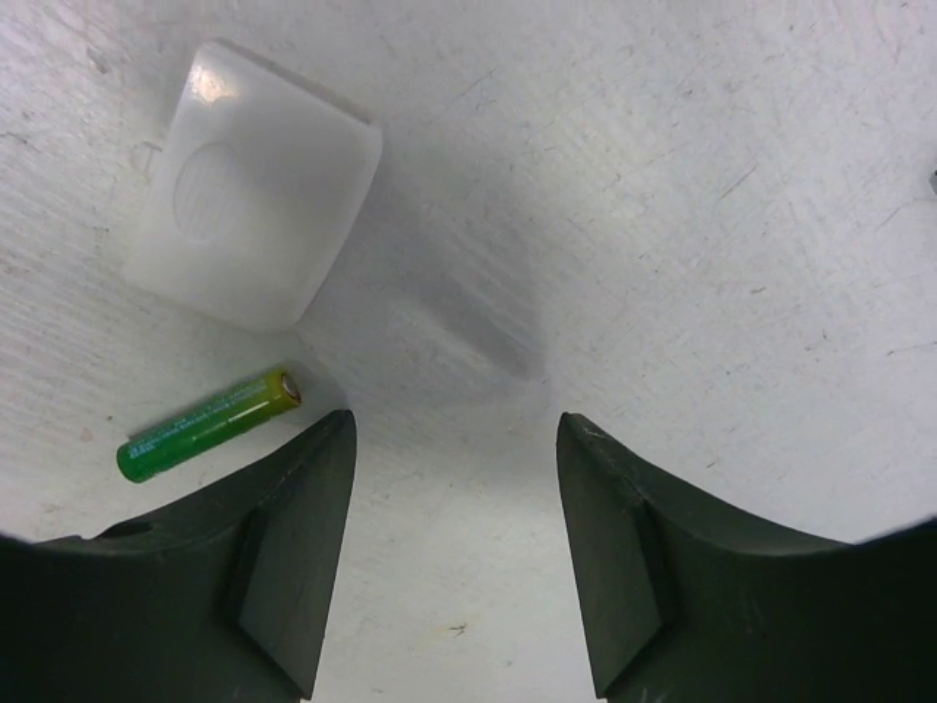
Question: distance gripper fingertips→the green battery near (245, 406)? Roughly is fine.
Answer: 5 cm

